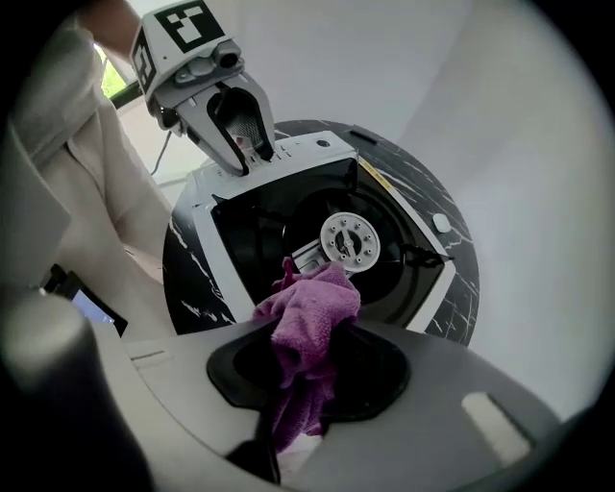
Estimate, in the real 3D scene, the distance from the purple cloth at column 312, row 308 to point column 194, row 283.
0.20 m.
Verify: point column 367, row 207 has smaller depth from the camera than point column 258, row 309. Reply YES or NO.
NO.
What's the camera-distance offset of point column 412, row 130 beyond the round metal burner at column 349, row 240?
0.48 m.
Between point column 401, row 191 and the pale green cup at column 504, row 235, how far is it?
I don't see any pale green cup in this image.
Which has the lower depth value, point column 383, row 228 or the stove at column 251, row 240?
The stove at column 251, row 240.
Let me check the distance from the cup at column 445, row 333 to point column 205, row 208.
I don't see the cup anywhere in the frame.
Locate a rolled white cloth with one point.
I can't tell, because I don't see any rolled white cloth.
